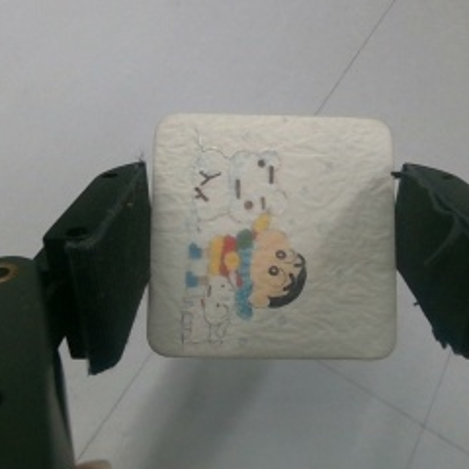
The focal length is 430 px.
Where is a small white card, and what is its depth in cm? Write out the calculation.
Position in the image: (274, 278)
Edge pixels: (152, 235), (392, 238)
Size in pixels = √((392 − 152)² + (238 − 235)²) = 240 px
Physical size ≈ 5.2 cm
Depth = focal length × physical size / size in pixels = 430 × 5.2 / 240 = 9.3 cm
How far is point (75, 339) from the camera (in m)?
0.075
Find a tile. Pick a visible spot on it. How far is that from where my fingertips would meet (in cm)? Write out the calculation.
Where the fingertips would meet: pixel (263, 216), depth ≈ 10.8 cm
Tile: pixel (212, 413), depth ≈ 13.8 cm
Forward = object depth − fingertip depth = 13.8 − 10.8 = 3.0 cm
Right of the fingertips ≈ -1.5 cm
Down from the fingertips ≈ 6.3 cm
Straight-line distance = √(forward² + right² + down²) = √(3.0² + (-1.5)² + 6.3²) = 7.1 cm
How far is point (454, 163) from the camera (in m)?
0.189
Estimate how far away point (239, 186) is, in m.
0.091
